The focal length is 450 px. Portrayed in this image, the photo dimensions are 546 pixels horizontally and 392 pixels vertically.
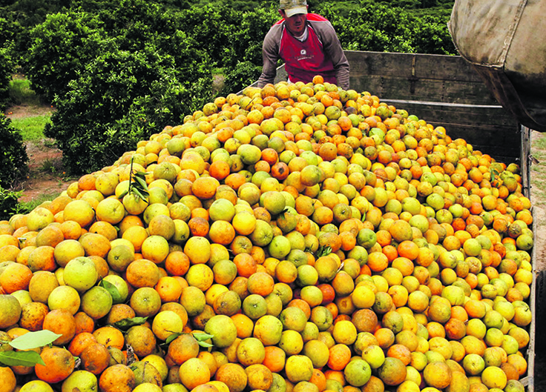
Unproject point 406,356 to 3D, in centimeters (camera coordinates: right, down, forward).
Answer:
(84, 101, 284)

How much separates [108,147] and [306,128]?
19.4 feet

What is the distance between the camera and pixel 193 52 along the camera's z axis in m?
13.6

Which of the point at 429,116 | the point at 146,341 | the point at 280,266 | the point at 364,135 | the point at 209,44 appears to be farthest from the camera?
the point at 209,44

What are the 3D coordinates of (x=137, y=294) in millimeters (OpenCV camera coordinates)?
(-706, 514, 2399)

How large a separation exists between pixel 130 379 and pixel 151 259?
683 millimetres

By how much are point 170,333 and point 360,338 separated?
1.19 metres

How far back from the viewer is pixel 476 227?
4095 millimetres

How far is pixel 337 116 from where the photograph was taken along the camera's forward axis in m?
4.34

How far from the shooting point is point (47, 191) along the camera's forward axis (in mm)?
8890

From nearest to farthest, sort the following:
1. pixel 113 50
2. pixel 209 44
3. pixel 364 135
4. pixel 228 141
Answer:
1. pixel 228 141
2. pixel 364 135
3. pixel 113 50
4. pixel 209 44

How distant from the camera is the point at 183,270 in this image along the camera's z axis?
8.60 feet

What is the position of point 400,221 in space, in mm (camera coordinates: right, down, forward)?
(1022, 207, 3585)

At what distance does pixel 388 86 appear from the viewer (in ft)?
24.9

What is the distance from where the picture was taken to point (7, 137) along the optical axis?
833 centimetres

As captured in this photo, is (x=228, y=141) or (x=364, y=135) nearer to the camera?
(x=228, y=141)

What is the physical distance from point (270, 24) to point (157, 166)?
12133mm

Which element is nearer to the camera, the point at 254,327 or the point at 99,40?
the point at 254,327

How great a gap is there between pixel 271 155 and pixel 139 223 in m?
1.16

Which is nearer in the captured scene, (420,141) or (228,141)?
(228,141)

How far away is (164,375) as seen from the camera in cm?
225

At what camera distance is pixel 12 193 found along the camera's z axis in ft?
20.7

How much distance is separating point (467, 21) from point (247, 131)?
6.52 feet
